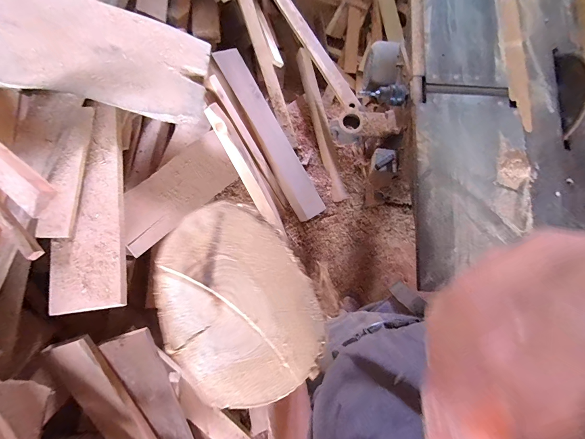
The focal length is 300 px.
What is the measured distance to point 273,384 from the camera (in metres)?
0.156

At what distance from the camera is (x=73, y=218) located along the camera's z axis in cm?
88.8

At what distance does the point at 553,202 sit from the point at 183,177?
1.077 metres

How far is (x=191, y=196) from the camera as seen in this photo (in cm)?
108.4

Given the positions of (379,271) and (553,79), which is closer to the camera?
(553,79)

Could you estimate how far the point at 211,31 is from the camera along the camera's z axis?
4.294 feet

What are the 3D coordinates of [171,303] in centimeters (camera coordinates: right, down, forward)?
(-6.7, 4.7, 16.5)

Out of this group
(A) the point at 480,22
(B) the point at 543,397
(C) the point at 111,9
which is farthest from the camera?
(C) the point at 111,9

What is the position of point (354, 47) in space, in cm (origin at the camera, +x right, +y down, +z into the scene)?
(32.2, -89.7, 154.4)

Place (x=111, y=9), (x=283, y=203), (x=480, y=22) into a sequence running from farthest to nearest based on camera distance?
(x=283, y=203) → (x=111, y=9) → (x=480, y=22)

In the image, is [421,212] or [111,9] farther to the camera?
[111,9]

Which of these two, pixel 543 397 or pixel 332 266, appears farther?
pixel 332 266

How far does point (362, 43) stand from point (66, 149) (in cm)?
144.8

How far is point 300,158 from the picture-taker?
1300 mm

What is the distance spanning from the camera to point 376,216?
1178 millimetres

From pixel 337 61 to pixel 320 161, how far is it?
61.1 centimetres

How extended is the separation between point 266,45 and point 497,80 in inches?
36.16

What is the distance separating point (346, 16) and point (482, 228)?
1.446 metres

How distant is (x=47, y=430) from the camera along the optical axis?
975mm

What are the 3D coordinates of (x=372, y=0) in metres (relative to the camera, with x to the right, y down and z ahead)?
(0.421, -1.147, 1.553)

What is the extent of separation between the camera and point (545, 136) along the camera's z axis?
0.722m

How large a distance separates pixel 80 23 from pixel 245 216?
106.9cm

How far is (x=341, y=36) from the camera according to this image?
1.601 m
